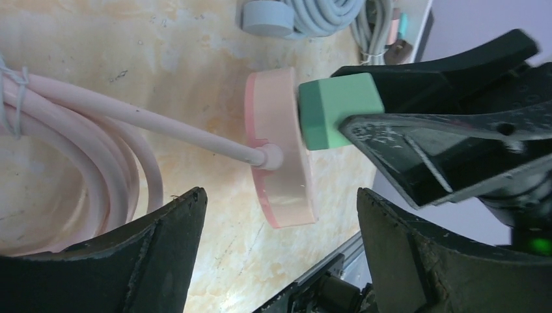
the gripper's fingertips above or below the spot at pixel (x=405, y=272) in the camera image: Above
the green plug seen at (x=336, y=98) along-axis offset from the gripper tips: 4.5 centimeters
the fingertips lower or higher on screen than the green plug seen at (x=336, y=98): Lower
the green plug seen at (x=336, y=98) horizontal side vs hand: Right
